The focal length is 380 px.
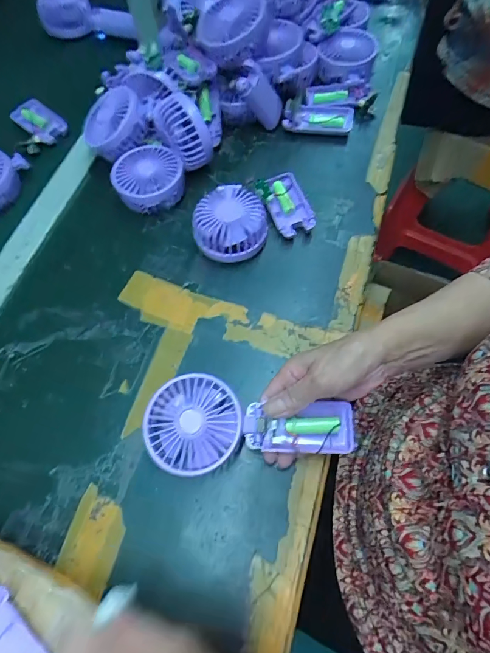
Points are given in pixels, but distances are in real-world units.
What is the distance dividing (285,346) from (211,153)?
0.296 m

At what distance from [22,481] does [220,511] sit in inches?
7.62

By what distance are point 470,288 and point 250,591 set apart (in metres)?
0.331

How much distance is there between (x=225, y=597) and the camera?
1.032 feet

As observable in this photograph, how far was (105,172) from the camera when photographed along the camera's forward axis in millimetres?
547

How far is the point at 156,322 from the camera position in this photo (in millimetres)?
428

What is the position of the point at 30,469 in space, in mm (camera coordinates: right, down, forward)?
(-208, 139, 366)

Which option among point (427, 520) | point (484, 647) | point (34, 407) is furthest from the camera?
point (34, 407)

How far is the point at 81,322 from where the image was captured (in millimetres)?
433

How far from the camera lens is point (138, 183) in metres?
0.467

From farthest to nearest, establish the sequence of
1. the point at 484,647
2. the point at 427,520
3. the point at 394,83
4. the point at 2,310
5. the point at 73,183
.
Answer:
1. the point at 394,83
2. the point at 73,183
3. the point at 2,310
4. the point at 427,520
5. the point at 484,647

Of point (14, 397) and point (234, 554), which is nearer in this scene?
point (234, 554)

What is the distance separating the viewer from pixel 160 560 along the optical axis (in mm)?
329

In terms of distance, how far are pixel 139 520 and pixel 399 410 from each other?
0.935 ft

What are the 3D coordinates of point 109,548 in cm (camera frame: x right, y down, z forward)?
(-12.0, 19.6, 33.3)

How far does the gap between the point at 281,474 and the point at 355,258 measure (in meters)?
0.261

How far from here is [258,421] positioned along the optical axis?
0.338 meters

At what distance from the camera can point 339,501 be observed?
0.458m

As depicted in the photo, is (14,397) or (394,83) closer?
(14,397)

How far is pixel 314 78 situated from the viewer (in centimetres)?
57.7

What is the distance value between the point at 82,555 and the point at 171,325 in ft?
0.755

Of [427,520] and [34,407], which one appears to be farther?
[34,407]

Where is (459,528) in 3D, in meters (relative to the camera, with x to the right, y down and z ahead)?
(0.147, 0.139, 0.259)
